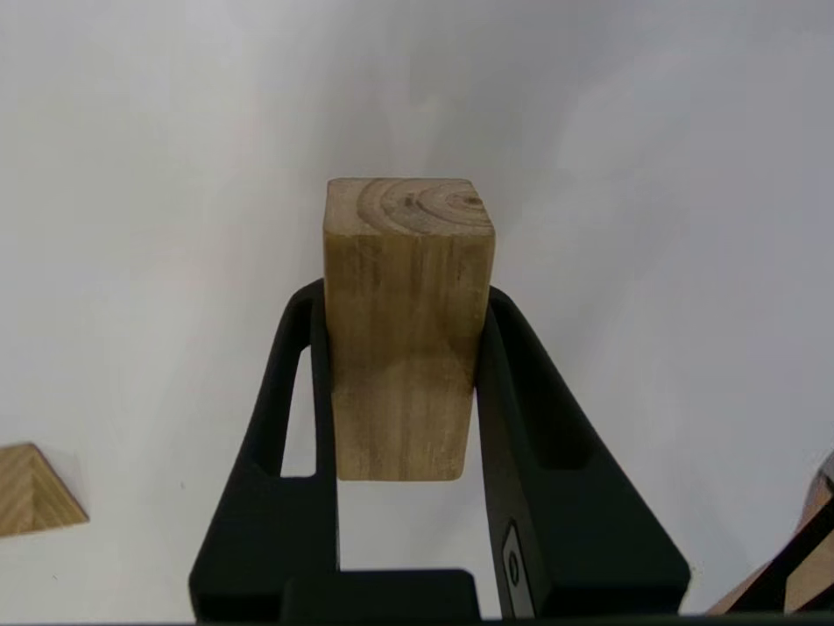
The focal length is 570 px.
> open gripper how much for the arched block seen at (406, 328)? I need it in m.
around 0.027 m
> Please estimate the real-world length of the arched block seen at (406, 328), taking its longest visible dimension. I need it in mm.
around 62 mm
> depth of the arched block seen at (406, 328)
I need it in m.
around 0.101 m
